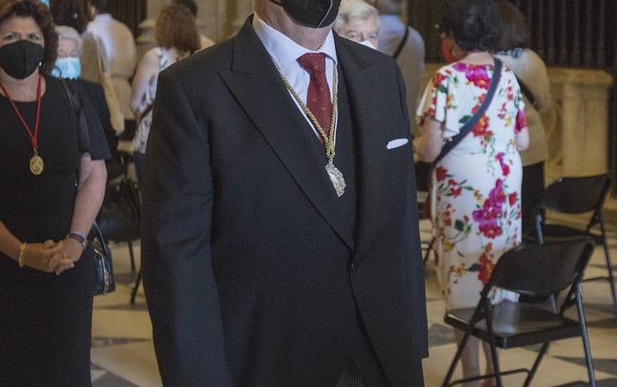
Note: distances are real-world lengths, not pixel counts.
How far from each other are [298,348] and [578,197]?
15.6ft

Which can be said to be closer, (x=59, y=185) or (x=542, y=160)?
(x=59, y=185)

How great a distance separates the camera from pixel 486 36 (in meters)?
5.40

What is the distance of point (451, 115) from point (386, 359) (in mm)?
2762

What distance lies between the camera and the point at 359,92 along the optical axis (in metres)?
2.70

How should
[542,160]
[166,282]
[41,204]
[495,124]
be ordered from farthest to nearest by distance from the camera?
[542,160], [495,124], [41,204], [166,282]

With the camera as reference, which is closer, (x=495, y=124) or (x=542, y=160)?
(x=495, y=124)

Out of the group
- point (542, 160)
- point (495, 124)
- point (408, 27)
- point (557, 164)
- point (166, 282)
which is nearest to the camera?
point (166, 282)

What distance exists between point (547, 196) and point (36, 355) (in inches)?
134

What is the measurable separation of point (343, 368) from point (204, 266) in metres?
0.33

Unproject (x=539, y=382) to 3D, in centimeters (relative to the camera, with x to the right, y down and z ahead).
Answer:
(101, 83, 610)

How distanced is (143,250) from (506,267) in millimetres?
2461

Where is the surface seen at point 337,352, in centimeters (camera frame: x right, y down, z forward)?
(5, 30, 263)

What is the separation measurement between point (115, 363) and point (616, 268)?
358cm

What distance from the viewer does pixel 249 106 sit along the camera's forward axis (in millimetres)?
2597

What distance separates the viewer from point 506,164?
5.40 metres

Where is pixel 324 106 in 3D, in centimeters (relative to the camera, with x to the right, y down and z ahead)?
(3, -17, 269)

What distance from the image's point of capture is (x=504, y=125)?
5.39 m

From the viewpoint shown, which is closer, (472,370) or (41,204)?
(41,204)

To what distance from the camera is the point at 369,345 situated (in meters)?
2.66

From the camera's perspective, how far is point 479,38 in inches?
212

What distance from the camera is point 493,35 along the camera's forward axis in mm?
5421

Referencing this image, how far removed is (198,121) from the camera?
2574 mm
